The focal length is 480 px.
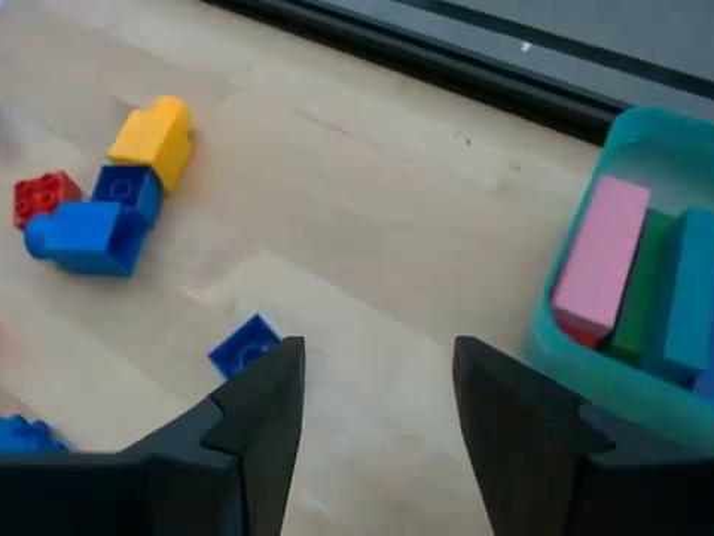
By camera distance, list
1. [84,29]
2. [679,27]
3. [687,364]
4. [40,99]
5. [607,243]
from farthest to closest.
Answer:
[679,27]
[84,29]
[40,99]
[607,243]
[687,364]

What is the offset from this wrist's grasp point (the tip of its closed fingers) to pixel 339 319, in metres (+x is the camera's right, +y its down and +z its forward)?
(-0.014, 0.008, 0.148)

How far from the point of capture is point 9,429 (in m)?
0.209

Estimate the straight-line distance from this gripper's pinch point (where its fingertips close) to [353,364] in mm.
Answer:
140

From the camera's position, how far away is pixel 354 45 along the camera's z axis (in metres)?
0.339

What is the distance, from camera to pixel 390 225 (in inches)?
11.06

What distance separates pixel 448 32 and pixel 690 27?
5.418 ft

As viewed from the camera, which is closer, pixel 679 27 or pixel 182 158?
pixel 182 158

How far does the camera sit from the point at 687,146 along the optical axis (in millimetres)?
229

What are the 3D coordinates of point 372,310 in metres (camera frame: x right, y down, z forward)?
(0.008, 0.023, 0.258)

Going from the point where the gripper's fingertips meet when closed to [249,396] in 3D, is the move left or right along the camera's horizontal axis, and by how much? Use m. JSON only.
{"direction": "left", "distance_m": 0.022}

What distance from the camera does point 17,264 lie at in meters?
0.283

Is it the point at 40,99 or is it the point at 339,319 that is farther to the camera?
the point at 40,99

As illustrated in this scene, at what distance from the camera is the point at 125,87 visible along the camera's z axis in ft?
1.134

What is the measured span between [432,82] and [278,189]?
0.128m

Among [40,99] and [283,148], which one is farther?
[40,99]

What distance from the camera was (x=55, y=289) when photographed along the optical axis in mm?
274

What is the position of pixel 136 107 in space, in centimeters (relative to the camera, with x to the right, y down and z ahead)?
(-15.8, -11.4, 33.6)

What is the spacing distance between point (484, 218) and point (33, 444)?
0.254 meters

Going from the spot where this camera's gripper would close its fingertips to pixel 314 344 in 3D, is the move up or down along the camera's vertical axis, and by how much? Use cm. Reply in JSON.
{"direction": "down", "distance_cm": 2.1}

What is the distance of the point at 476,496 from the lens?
21.6 cm

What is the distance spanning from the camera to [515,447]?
0.076 m

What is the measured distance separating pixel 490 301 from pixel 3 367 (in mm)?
268

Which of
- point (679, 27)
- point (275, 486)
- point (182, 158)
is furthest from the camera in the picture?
point (679, 27)

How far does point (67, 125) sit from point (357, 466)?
0.303 m

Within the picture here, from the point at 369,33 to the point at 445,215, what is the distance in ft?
0.465

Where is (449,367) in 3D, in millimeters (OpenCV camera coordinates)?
(46, 49, 243)
